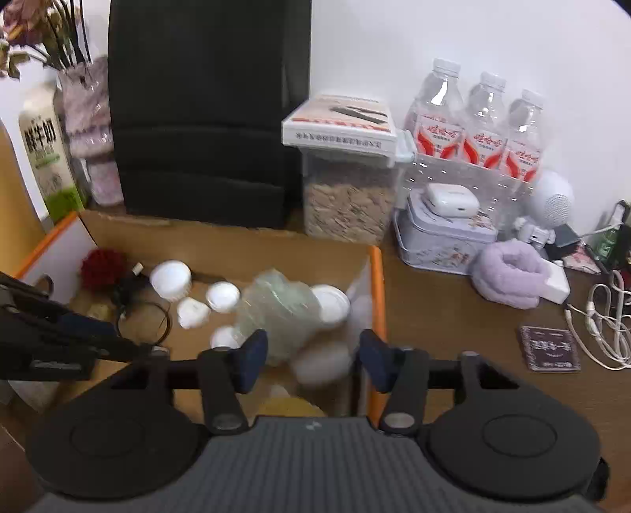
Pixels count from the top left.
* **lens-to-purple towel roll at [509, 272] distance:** 25.9 centimeters.
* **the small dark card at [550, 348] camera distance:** 23.6 centimeters.
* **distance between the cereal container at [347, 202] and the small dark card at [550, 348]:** 28.4 centimeters.
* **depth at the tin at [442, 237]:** 29.3 centimeters.
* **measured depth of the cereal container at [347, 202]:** 30.7 centimeters.
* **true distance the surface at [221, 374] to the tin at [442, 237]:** 27.7 centimeters.
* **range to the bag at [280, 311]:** 20.3 centimeters.
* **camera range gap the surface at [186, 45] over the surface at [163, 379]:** 15.2 centimeters.
